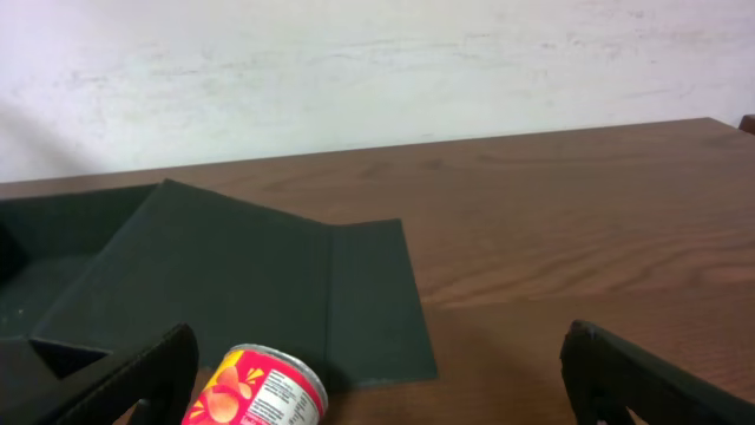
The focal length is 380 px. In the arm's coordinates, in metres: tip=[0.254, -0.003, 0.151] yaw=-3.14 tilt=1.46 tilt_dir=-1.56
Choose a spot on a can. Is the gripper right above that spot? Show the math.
Can: pixel (263, 390)
Where the gripper would land: below the image
Gap right in the image: about -0.066 m
Gap up in the image: about 0.054 m
Image right, in the arm's axes = (cos(yaw), sin(yaw)) = (cos(-3.14), sin(-3.14)) = (-1.000, -0.002)
Image up, in the arm's axes = (-sin(yaw), cos(yaw)) = (0.002, -1.000)
Move = gap right * image right + gap up * image up = -0.066 * (-1.000, -0.002) + 0.054 * (0.002, -1.000) = (0.066, -0.054) m
Goal = tip + move = (0.254, -0.003) + (0.066, -0.054) = (0.320, -0.057) m
Distance to move = sqrt(0.066^2 + (-0.054)^2) = 0.085 m
Lined up (within 0.02 m)? 0.085 >= 0.02, so no
